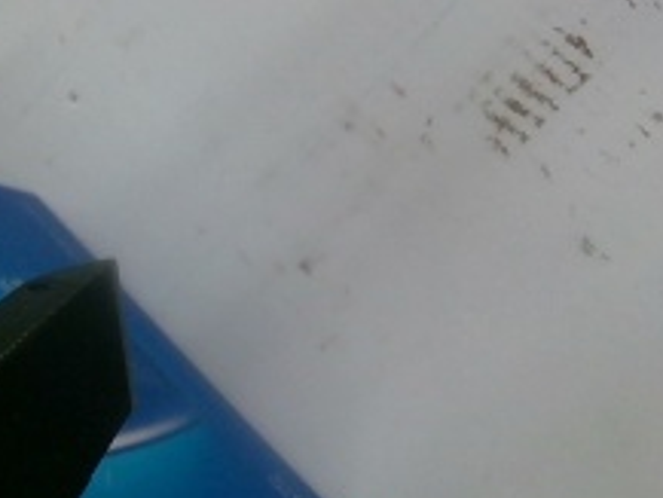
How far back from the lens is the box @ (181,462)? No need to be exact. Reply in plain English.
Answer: Maybe 252 mm.
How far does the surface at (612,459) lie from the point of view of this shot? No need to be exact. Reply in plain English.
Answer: Looks like 325 mm.
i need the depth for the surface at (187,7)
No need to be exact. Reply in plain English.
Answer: 358 mm, roughly.
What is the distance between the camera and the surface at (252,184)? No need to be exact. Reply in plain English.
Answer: I'd estimate 349 mm.
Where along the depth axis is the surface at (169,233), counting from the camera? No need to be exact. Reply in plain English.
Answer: 352 mm or so.
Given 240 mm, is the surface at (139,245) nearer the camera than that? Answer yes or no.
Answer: no
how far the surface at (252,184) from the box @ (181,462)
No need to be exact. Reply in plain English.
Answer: About 151 mm.
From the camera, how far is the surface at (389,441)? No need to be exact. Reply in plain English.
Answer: It's roughly 336 mm from the lens.
